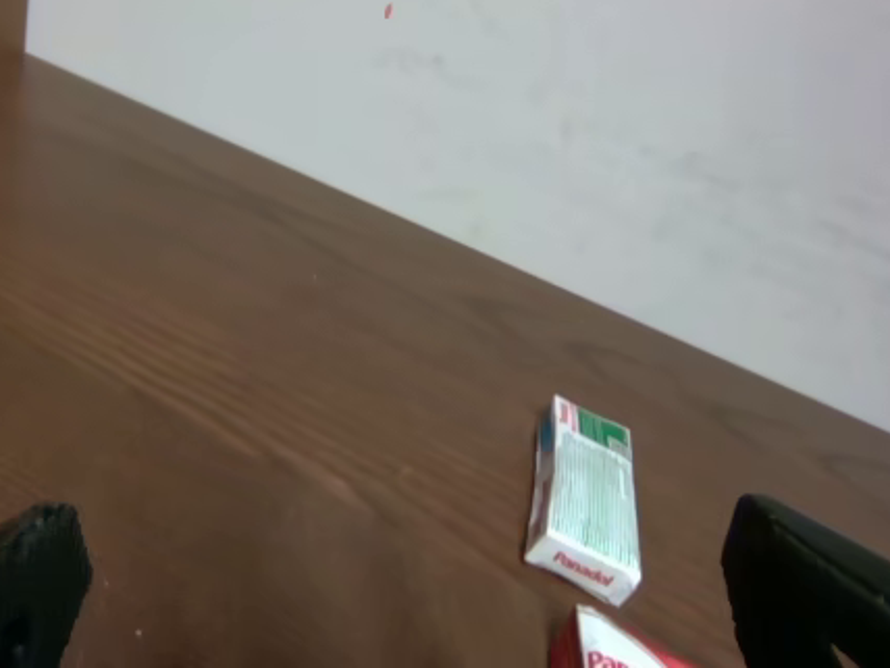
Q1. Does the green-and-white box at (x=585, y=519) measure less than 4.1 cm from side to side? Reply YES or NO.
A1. NO

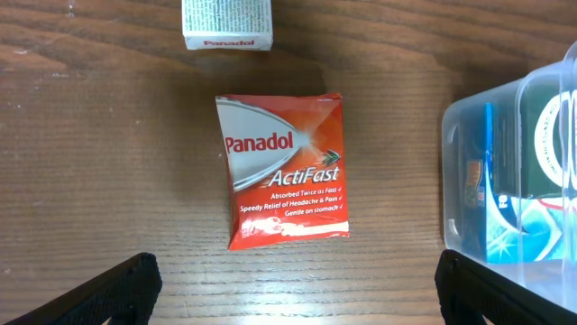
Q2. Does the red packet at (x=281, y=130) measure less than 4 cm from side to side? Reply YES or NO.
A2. NO

